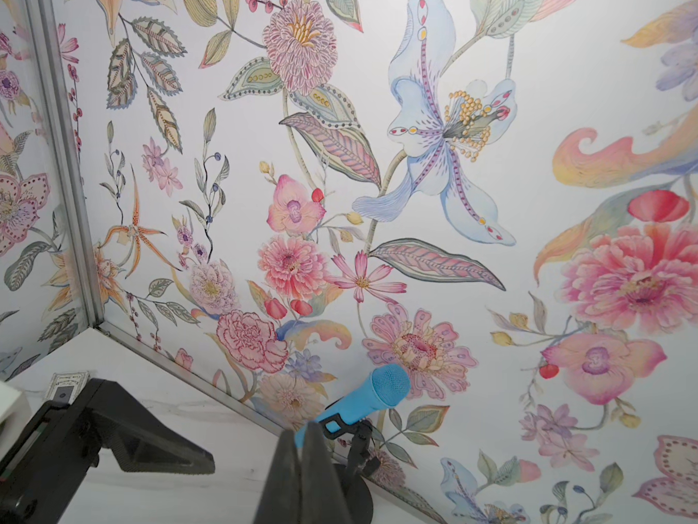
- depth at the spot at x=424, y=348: 51.4 cm
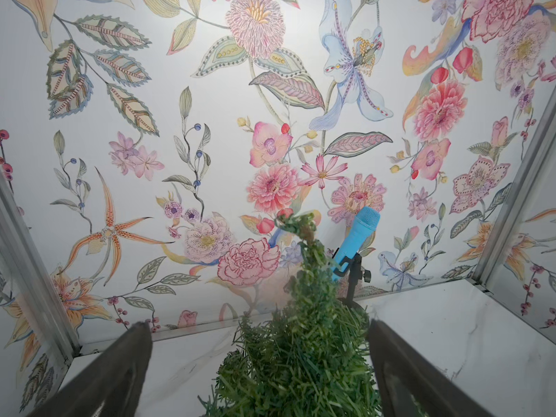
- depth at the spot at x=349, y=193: 56.9 cm
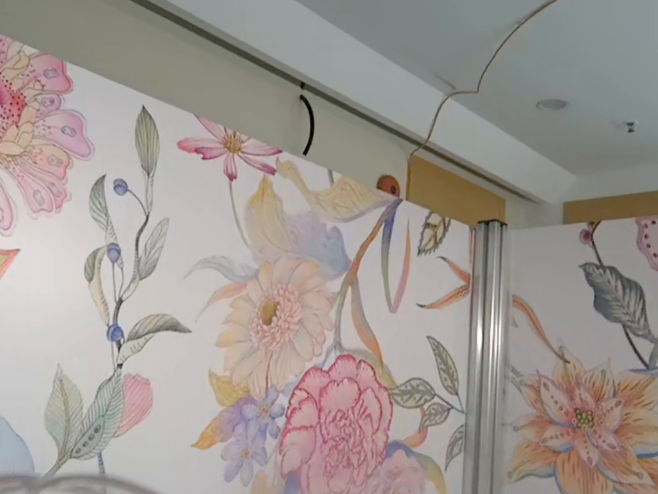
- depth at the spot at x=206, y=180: 53.5 cm
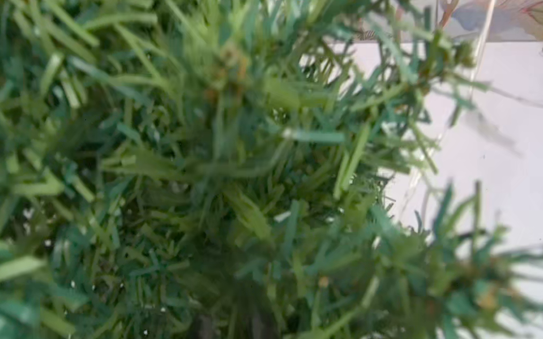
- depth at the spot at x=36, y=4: 7.1 cm
